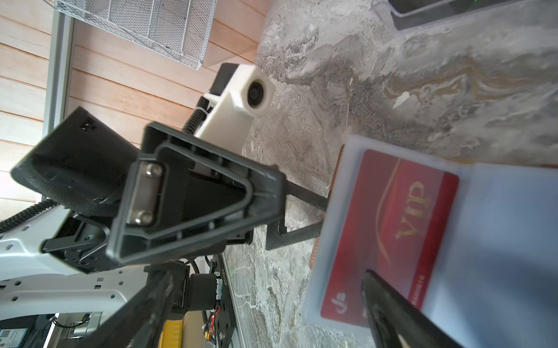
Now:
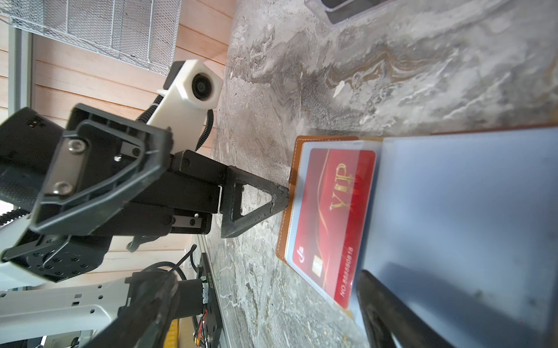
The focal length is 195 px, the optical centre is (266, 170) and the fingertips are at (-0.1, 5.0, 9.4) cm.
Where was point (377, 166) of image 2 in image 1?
[463, 192]
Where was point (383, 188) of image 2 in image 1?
[467, 216]
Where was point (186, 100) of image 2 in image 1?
[240, 108]
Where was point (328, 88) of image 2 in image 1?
[387, 97]
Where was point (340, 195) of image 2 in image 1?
[413, 220]
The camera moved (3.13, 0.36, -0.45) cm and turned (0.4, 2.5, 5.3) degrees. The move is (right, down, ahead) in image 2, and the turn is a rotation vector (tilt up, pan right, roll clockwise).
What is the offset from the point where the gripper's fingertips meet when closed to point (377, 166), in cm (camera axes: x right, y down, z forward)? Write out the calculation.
Same point in image 1: (463, 192)
Lens distortion: small
With the camera's turn undone = (463, 192) rotated by (-0.4, -2.5, -5.3) degrees = (448, 175)
Parallax in x = 448 - 377 = 71 px
Pixels from centre = 448 - 266 = 182 px
Depth = (focal length * move right - pixels from centre * move ahead) / parallax = (195 * 3.13 - 182 * (-0.45)) / 71 = (610.35 - (-81.9)) / 71 = 692.25 / 71 = 9.8 cm
Right of the camera = (x - centre x) * depth / focal length = (377 - 266) * 9.8 / 195 = 5.6 cm
Down from the camera = (y - centre y) * depth / focal length = (166 - 170) * 9.8 / 195 = -0.2 cm
From the fingertips = (right, down, depth) - fingertips = (5.6, -0.2, 9.8) - (-0.1, 5.0, 9.4) = (5.7, -5.2, 0.4) cm
Would closing now pinch that exact spot? no
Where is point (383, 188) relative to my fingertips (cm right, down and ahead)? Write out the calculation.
Same point in image 1: (467, 216)
Lens distortion: small
With the camera's turn undone = (467, 216) rotated by (-0.4, -2.5, -5.3) degrees = (454, 198)
Parallax in x = 454 - 383 = 71 px
Pixels from centre = 454 - 266 = 188 px
Depth = (focal length * move right - pixels from centre * move ahead) / parallax = (195 * 3.13 - 188 * (-0.45)) / 71 = (610.35 - (-84.6)) / 71 = 694.95 / 71 = 9.8 cm
Right of the camera = (x - centre x) * depth / focal length = (383 - 266) * 9.8 / 195 = 5.9 cm
Down from the camera = (y - centre y) * depth / focal length = (188 - 170) * 9.8 / 195 = 0.9 cm
From the fingertips = (right, down, depth) - fingertips = (5.9, 0.9, 9.8) - (-0.1, 5.0, 9.4) = (6.0, -4.1, 0.4) cm
Would closing now pinch that exact spot? no
